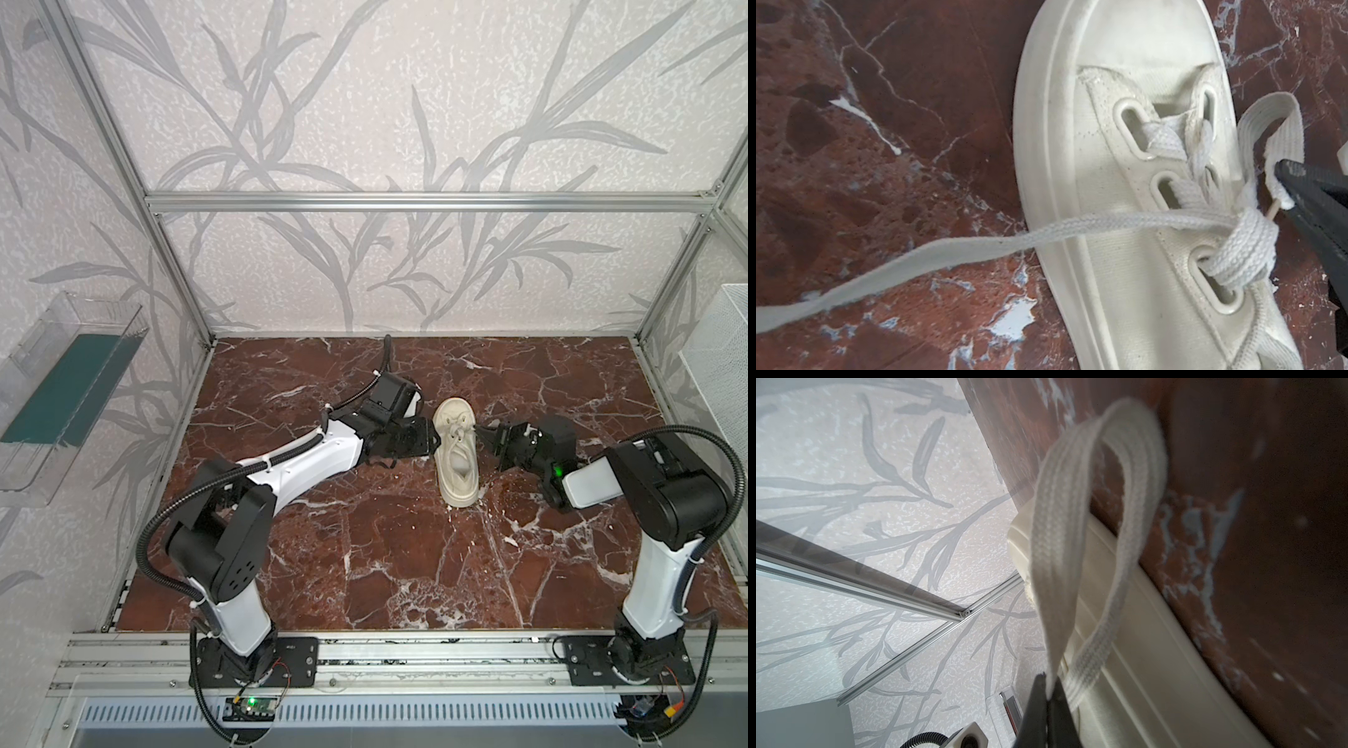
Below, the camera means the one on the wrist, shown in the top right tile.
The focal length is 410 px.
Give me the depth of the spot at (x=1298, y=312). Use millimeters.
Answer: 232 millimeters.
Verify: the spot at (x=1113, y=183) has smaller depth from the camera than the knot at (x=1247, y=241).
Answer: No.
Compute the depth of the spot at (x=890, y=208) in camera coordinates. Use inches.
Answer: 7.1 inches.
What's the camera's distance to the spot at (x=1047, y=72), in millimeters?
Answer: 171 millimeters.
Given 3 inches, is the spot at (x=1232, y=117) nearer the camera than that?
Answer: No.
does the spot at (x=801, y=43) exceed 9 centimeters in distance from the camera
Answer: Yes.
